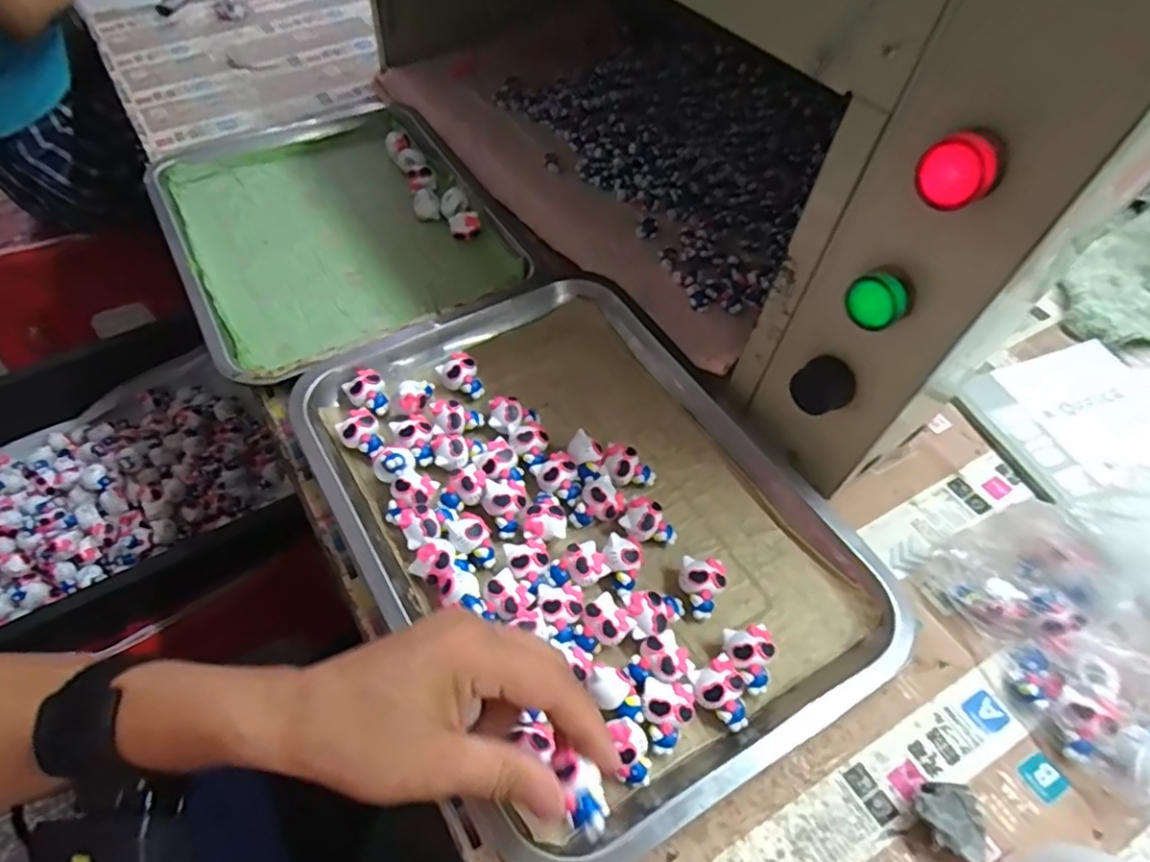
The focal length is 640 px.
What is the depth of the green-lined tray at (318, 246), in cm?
57.4
